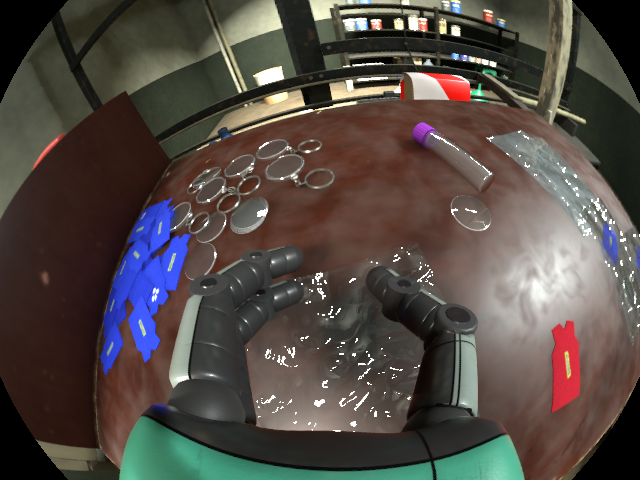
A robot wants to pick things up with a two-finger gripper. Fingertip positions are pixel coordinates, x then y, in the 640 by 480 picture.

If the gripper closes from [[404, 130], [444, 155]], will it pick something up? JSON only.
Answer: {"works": true}

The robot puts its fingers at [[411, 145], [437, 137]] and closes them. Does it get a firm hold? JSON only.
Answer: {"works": true}

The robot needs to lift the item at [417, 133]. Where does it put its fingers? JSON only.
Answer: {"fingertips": [[408, 133], [444, 148]]}

